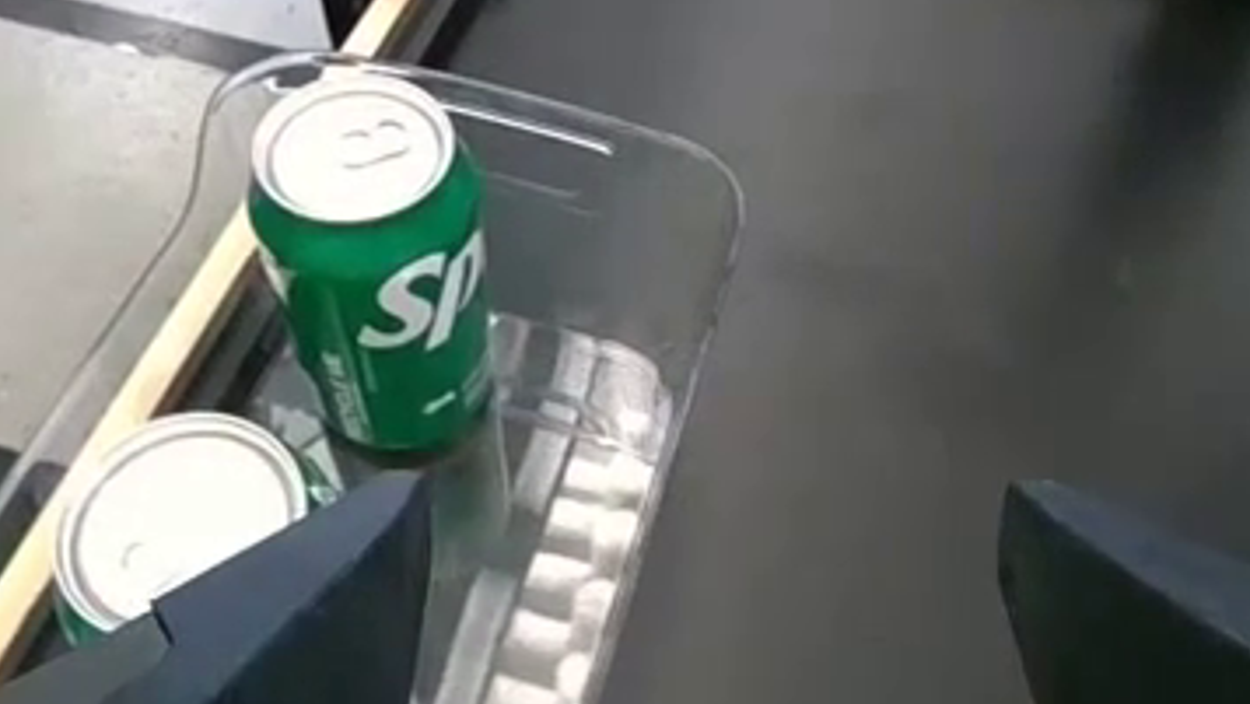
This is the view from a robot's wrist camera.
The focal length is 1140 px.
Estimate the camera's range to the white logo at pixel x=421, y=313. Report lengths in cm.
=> 33 cm
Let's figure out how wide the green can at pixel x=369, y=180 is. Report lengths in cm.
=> 6 cm
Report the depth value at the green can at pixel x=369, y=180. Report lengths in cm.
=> 30 cm
